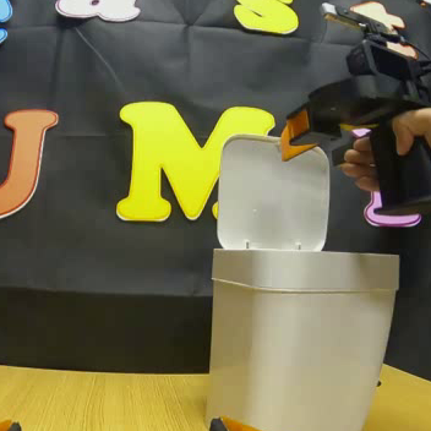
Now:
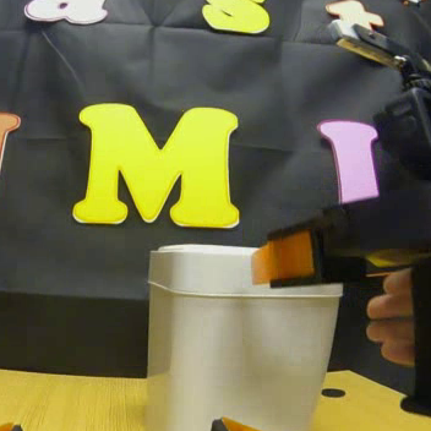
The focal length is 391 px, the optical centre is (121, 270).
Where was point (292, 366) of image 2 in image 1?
[352, 358]
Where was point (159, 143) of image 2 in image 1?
[200, 142]
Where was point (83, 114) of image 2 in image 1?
[124, 112]
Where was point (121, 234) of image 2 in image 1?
[166, 231]
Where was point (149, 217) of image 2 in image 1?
[193, 214]
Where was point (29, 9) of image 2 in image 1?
[61, 5]
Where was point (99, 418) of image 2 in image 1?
[161, 414]
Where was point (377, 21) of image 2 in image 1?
[398, 23]
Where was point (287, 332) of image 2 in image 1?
[358, 325]
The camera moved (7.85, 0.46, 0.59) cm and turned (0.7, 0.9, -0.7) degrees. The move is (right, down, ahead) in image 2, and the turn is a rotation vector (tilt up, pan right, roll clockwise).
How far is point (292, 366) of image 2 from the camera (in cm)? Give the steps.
Same point in image 1: (352, 358)
Lens distortion: too large to triangulate
Estimated depth ≈ 33.9 cm
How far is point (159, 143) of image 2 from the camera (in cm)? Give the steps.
Same point in image 1: (200, 142)
Lens distortion: too large to triangulate
Estimated depth ≈ 77.3 cm
